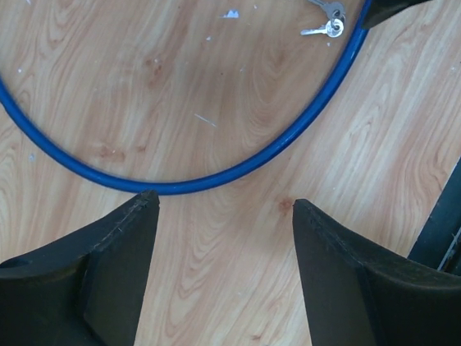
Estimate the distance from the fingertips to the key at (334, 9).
0.219 m
